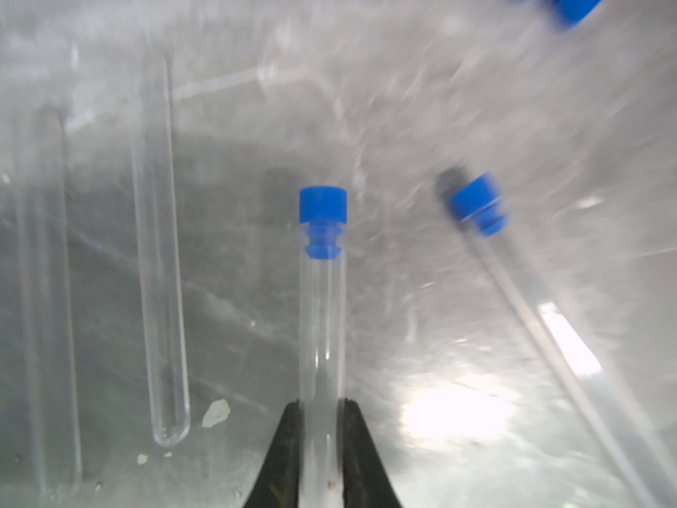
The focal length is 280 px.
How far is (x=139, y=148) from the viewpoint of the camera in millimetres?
125

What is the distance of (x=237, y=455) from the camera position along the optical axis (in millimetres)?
117

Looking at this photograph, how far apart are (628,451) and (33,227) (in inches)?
10.51

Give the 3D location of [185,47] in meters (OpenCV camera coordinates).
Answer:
(-0.070, -0.089, 0.128)

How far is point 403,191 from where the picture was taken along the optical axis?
0.124 meters

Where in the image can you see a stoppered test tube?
[323,330]

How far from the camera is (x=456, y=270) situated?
0.400ft

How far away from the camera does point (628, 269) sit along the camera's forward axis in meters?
0.122

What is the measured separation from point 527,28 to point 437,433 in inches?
6.59

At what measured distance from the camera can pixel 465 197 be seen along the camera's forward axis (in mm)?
112

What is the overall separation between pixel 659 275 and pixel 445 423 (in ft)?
0.344

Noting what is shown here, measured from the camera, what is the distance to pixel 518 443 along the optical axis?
0.387 ft

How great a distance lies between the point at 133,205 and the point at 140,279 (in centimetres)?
3.1

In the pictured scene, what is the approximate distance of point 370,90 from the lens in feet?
0.415

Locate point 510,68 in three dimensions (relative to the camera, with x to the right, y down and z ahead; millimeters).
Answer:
(75, -76, 127)
